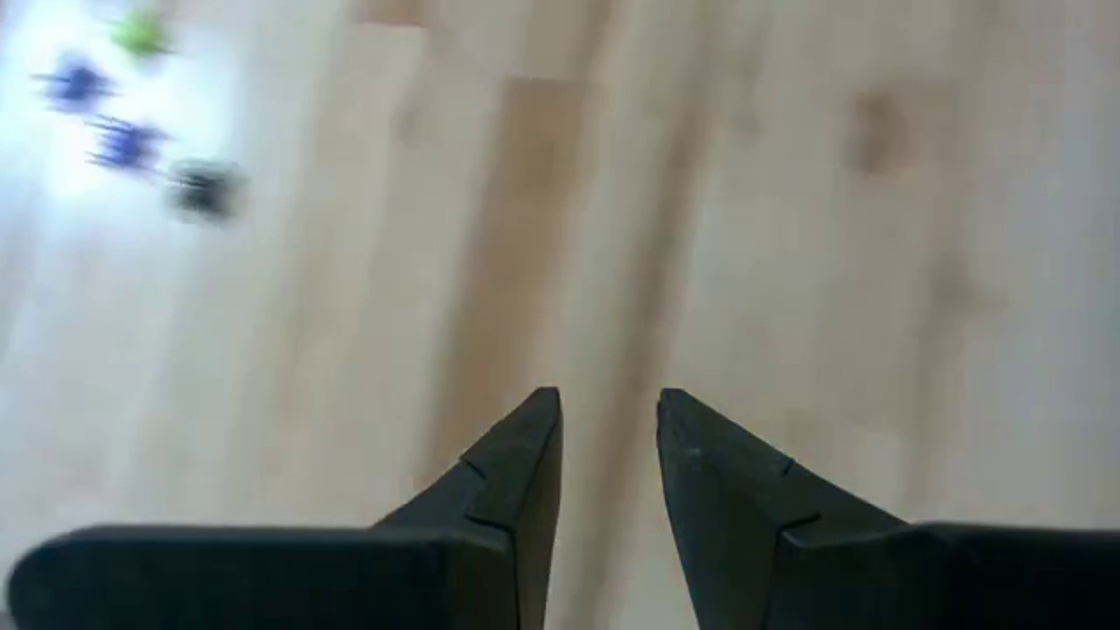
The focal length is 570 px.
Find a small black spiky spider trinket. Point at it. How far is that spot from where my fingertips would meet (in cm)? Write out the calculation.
Where the fingertips would meet: at (616, 418), depth ≈ 11.0 cm
Small black spiky spider trinket: at (203, 181), depth ≈ 26.4 cm
Forward = object depth - fingertip depth = 26.4 - 11.0 = 15.4 cm
Right of the fingertips ≈ -17.9 cm
Down from the fingertips ≈ -8.4 cm
Straight-line distance = √(forward² + right² + down²) = √(15.4² + (-17.9)² + (-8.4)²) = 25.1 cm
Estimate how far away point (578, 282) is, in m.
0.226
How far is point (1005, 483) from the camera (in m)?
0.191
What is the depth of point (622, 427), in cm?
21.6
